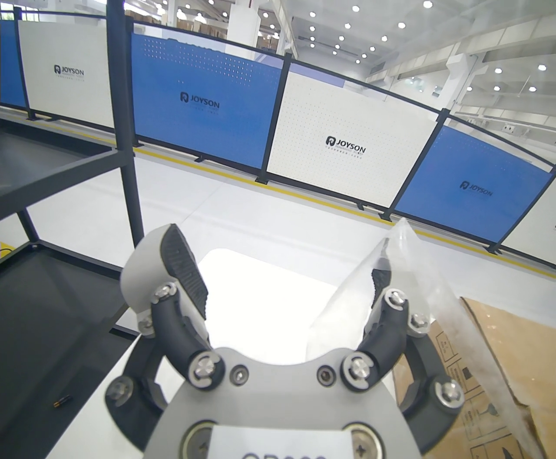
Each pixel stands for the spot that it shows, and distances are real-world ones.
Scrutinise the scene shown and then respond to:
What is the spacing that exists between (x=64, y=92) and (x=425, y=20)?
26.951ft

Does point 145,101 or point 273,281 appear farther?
point 145,101

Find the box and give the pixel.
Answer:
[490, 347]

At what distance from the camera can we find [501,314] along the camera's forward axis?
0.729 feet

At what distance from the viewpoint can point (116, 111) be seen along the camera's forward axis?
322 millimetres

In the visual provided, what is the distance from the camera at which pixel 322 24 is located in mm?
6177

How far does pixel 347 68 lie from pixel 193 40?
7183 mm

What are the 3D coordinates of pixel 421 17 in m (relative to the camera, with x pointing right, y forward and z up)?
(3.772, 5.068, 5.847)

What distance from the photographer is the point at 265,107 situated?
1.888 m

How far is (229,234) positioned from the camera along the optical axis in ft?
4.727

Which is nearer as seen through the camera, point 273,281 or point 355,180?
point 273,281

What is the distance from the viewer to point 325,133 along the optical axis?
1969mm

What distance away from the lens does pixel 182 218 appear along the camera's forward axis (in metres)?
1.458

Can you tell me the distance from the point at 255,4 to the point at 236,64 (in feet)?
20.422

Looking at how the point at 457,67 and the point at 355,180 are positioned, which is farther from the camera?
the point at 457,67

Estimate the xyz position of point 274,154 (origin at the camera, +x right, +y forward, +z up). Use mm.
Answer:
(-93, 2120, 768)

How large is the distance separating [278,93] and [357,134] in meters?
0.816

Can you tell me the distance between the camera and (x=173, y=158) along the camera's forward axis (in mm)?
2200
